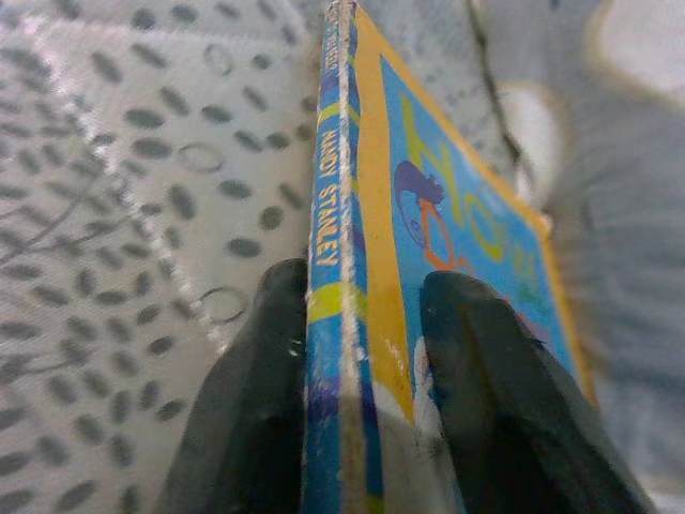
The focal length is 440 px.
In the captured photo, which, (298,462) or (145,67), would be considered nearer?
(298,462)

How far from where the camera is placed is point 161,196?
0.10 meters

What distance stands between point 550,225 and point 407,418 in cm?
22.9

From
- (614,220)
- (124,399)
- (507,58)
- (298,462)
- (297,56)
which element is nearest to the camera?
(298,462)

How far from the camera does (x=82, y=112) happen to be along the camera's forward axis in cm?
9.9

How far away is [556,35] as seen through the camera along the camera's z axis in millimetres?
272

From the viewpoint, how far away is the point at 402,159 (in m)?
0.14

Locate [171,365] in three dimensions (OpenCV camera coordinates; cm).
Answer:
(-3.5, 2.2, 8.8)

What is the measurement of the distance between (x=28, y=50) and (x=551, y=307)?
236mm

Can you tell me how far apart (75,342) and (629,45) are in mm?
277

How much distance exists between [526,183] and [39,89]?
10.16 inches

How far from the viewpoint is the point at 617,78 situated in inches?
9.06

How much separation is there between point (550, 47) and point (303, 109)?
0.718ft

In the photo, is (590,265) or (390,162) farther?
(590,265)

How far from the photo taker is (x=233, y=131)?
11.6cm

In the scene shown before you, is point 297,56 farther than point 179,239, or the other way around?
point 297,56

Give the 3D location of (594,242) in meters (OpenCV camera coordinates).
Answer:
(0.133, -0.008, 0.232)

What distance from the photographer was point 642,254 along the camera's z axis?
20.4cm

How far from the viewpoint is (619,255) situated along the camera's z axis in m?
0.22

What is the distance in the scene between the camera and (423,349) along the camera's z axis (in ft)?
0.30

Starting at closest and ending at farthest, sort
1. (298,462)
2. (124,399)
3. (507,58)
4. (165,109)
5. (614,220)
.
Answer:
(298,462) → (124,399) → (165,109) → (614,220) → (507,58)

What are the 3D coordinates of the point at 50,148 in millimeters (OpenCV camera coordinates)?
(-63, -23, 93)

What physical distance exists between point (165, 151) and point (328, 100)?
4.7 centimetres
